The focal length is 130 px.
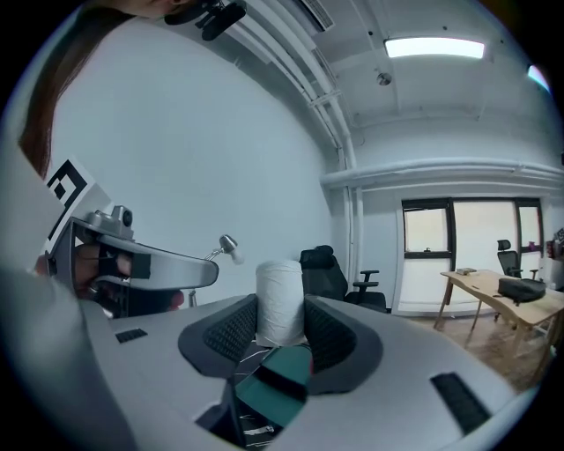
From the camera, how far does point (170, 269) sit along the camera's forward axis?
0.085 m

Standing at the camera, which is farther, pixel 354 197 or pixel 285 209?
pixel 354 197

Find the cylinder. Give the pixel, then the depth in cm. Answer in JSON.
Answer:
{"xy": [279, 299], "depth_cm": 9.7}

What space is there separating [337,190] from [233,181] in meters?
1.974

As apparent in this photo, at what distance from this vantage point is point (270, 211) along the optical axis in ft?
3.449

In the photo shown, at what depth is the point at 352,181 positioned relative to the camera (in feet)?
5.748

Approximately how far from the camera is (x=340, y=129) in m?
1.688

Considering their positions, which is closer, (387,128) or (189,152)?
(189,152)

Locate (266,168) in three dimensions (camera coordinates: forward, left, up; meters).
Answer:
(1.024, 0.131, 0.479)

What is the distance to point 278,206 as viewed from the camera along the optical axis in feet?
3.672

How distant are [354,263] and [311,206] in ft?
3.819

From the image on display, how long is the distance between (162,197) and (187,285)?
0.623 meters

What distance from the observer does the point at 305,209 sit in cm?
151.2

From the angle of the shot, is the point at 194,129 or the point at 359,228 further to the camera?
the point at 359,228

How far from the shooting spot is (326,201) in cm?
210.4

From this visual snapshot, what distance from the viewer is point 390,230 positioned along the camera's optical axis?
1727 mm

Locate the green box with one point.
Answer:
(272, 384)

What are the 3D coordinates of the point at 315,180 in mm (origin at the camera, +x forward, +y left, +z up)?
(1802, -480, 674)

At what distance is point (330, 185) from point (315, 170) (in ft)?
1.246
